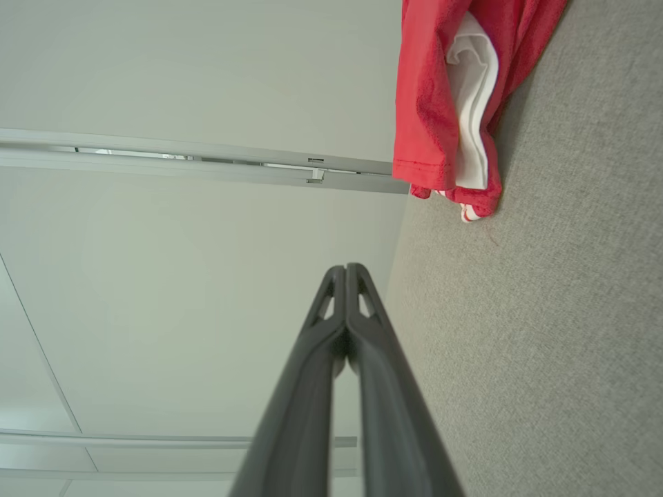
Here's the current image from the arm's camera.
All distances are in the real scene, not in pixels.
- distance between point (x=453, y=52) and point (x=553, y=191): 10 centimetres
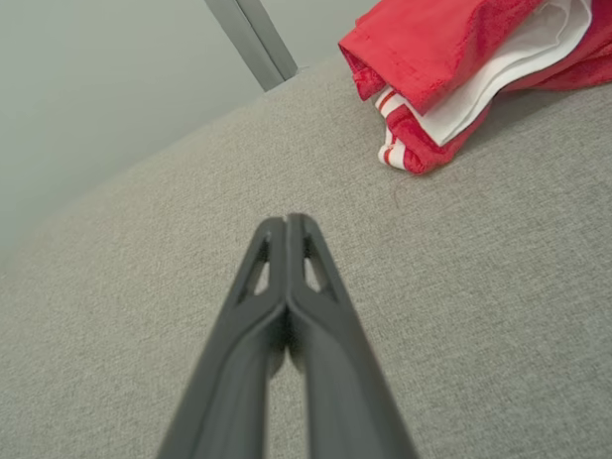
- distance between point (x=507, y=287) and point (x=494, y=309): 1 centimetre
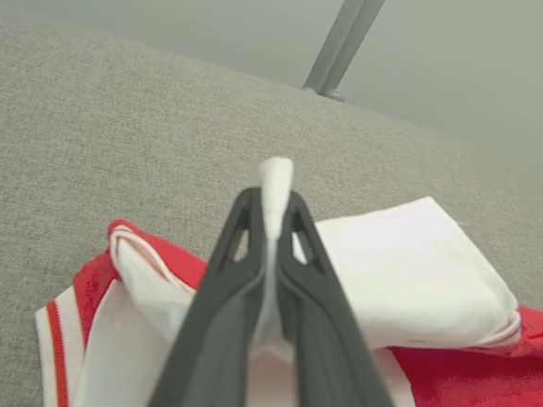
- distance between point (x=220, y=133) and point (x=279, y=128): 5 centimetres
